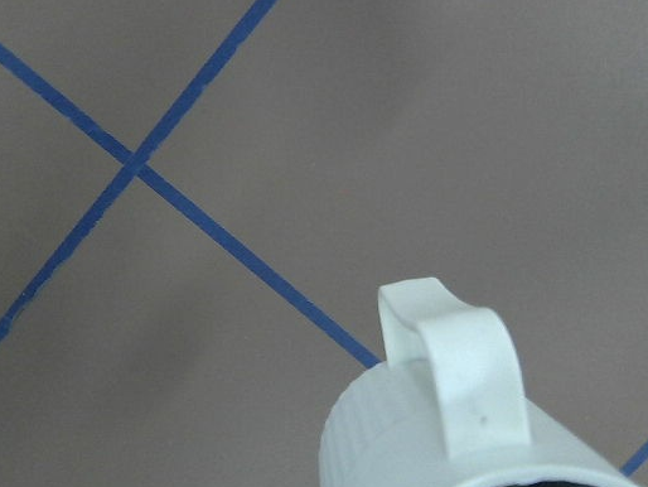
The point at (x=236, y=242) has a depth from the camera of 38.7cm.
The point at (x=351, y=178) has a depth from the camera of 38.4cm.
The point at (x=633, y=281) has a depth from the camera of 40.5cm.
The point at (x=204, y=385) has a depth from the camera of 40.1cm.
